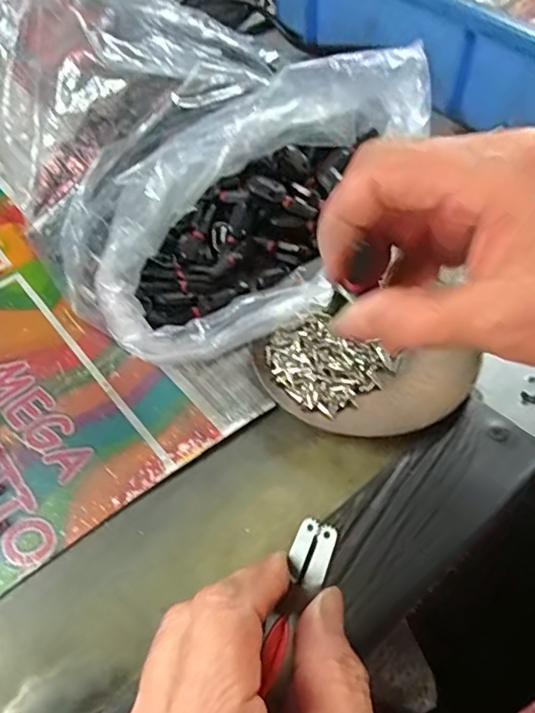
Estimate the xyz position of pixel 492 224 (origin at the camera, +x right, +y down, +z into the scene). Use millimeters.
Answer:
(67, -38, 177)

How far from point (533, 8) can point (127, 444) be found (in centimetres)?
51.8

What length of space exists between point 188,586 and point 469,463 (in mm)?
140

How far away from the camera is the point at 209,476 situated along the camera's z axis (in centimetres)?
26.9

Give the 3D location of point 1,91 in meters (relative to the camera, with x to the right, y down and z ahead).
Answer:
(-0.162, -0.159, 0.363)

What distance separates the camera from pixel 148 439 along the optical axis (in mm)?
283

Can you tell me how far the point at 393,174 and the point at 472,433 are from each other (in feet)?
0.46

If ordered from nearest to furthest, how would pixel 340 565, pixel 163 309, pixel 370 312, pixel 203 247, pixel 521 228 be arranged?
pixel 521 228
pixel 370 312
pixel 340 565
pixel 163 309
pixel 203 247

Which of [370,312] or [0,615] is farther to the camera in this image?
[0,615]

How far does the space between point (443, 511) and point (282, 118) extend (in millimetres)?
226

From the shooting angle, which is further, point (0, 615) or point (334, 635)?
point (0, 615)

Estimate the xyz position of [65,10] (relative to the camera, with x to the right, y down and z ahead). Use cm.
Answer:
(-11.6, -19.6, 34.9)

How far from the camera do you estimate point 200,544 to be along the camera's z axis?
0.25 meters

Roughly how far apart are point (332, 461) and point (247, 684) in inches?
5.96

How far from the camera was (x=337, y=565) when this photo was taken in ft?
0.76

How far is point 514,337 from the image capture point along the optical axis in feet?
0.61

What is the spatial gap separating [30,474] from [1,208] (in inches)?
8.35

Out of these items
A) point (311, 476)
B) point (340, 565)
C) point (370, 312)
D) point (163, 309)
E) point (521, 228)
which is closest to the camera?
point (521, 228)

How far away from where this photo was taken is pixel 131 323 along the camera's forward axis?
27.5 cm

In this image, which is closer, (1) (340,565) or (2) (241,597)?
(2) (241,597)

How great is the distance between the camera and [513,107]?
1.293 feet

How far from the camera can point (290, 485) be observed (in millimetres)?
267

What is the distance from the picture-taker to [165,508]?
10.24 inches
